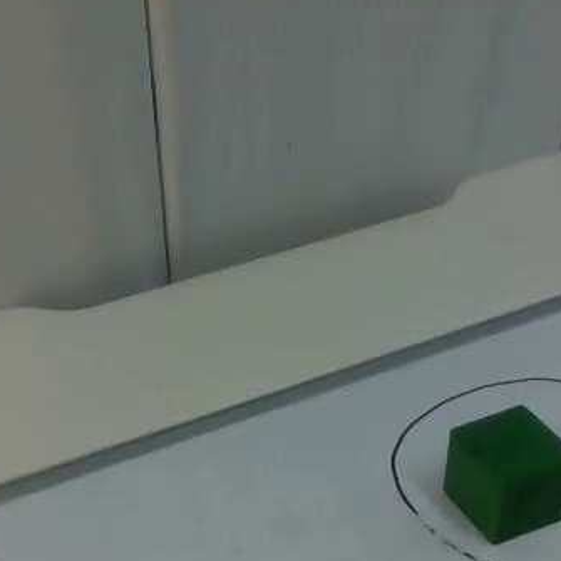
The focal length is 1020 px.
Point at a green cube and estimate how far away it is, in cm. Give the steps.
Position in the image: (511, 471)
Edges: (489, 416), (532, 529)
Size in pixels = √((532 - 489)² + (529 - 416)²) = 121 px
Actual size ≈ 6.7 cm
Distance from the camera = focal length · actual size / size in pixels = 1020 · 6.7 / 121 = 56.5 cm
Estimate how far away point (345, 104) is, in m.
0.839
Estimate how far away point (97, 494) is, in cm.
61.6
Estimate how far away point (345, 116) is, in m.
0.846
